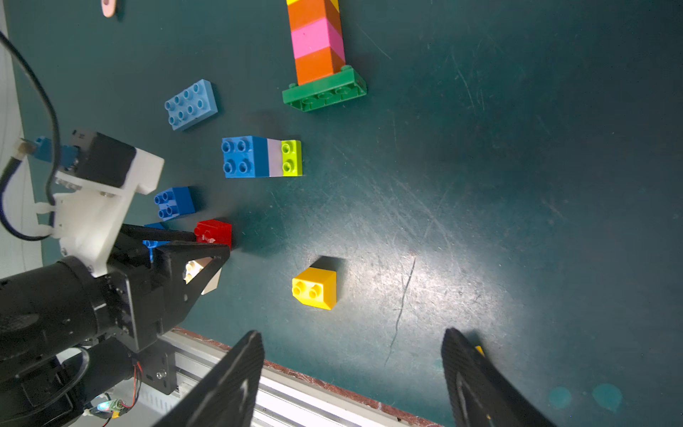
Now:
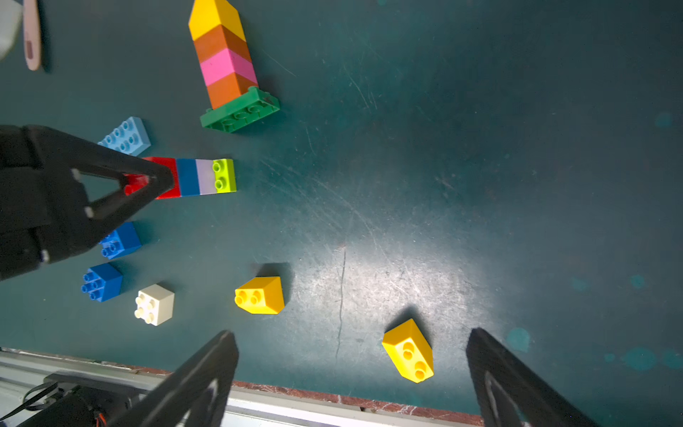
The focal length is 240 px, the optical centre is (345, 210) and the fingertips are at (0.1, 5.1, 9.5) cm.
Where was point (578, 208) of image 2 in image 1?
out of view
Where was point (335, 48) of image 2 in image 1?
[446, 32]
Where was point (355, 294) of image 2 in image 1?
[418, 307]
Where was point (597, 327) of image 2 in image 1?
out of view
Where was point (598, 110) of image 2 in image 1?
out of view
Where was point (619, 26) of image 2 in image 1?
out of view
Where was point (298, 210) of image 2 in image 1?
[369, 207]
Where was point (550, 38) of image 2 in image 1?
out of view
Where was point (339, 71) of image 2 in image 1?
[445, 60]
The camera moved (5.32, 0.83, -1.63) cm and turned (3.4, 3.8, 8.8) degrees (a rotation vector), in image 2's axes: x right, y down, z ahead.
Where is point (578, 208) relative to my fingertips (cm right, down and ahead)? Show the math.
Match in image 1: out of view, so can't triangulate
Depth ≈ 17.4 cm
Right of the camera = (x − centre x) × depth ÷ focal length = (578 − 345) × 17.4 ÷ 240 = 16.9 cm
Down from the camera = (y − centre y) × depth ÷ focal length = (208 − 210) × 17.4 ÷ 240 = -0.1 cm
Offset = (right, down, depth) − fingertips = (16.9, -0.1, 17.4) − (0.1, 5.1, 9.5) = (16.8, -5.2, 7.9) cm
Between the fingers? no
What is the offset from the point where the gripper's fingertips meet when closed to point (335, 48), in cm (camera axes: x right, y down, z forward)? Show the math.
Match in image 1: (446, 32)
Lens distortion: small
Without the rotation = (446, 32) rotated by (-3.4, -3.8, -8.8) degrees = (399, 45)
Shift in x = 399 − 335 = 64 px
Pixels from centre = 399 − 345 = 54 px
Depth = (focal length × move right − pixels from centre × move ahead) ÷ shift = (240 × 5.32 − 54 × (-1.63)) ÷ 64 = (1276.8 − (-88.02)) ÷ 64 = 1364.82 ÷ 64 = 21.3 cm
Right of the camera ≈ -0.9 cm
Down from the camera ≈ -13.4 cm
Offset = (right, down, depth) − fingertips = (-0.9, -13.4, 21.3) − (0.1, 5.1, 9.5) = (-1.0, -18.5, 11.8) cm
Between the fingers? no
